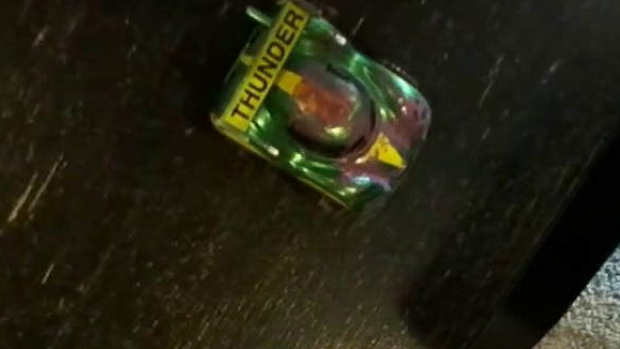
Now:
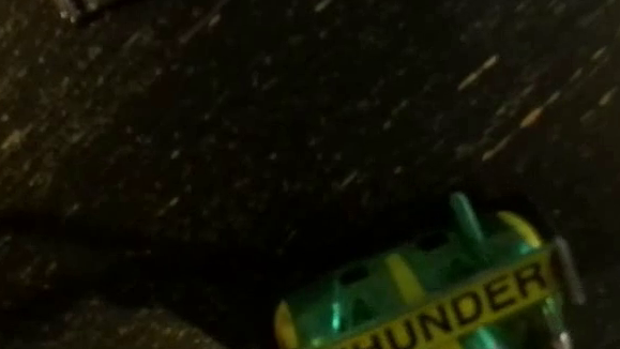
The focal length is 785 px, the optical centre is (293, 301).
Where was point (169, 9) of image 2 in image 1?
out of view
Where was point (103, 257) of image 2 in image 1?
[106, 91]
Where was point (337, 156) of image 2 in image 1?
out of view
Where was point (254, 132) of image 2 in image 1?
out of view
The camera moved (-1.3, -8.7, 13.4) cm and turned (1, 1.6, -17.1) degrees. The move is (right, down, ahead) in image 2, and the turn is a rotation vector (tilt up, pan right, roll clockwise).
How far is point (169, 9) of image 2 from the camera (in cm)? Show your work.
In image 1: out of view, so can't triangulate
Depth by eye ≈ 16.3 cm
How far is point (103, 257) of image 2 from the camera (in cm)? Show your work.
In image 1: (106, 91)
Lens distortion: small
Without the rotation = (106, 91) rotated by (-1, -1.6, 17.1) degrees = (152, 55)
Shift in y = 55 − 257 = -202 px
Pixels from centre = 55 − 301 = -246 px
Depth = (focal length × move down − pixels from centre × move ahead) / shift = (785 × (-8.7) − (-246) × 13.4) / (-202) = (-6829.5 − (-3296.4)) / (-202) = -3533.1 / (-202) = 17.5 cm
